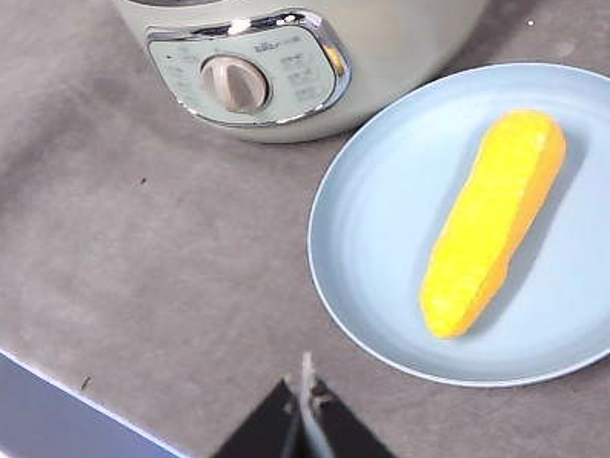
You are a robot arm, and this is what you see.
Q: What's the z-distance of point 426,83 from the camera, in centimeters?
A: 44.6 cm
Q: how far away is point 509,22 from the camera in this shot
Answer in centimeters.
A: 46.9 cm
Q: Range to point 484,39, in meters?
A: 0.469 m
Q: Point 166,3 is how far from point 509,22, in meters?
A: 0.227 m
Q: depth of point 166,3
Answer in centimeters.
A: 38.9 cm
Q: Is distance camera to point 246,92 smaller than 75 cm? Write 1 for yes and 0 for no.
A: 1
